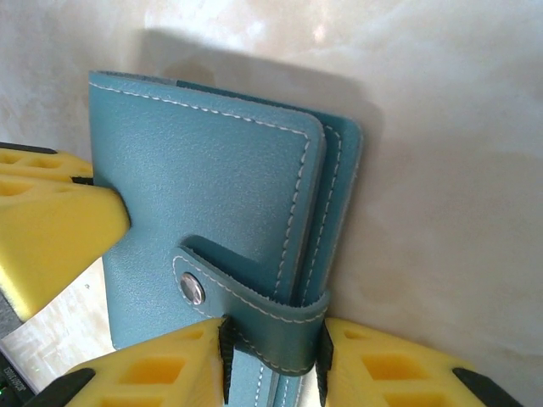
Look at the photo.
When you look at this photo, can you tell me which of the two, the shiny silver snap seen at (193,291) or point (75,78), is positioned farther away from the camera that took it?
point (75,78)

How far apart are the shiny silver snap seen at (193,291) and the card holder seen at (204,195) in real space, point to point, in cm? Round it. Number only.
3

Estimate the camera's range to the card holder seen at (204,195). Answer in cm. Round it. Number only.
9

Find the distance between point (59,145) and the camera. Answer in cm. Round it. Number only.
16

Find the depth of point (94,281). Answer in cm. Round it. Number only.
17

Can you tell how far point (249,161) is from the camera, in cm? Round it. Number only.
7

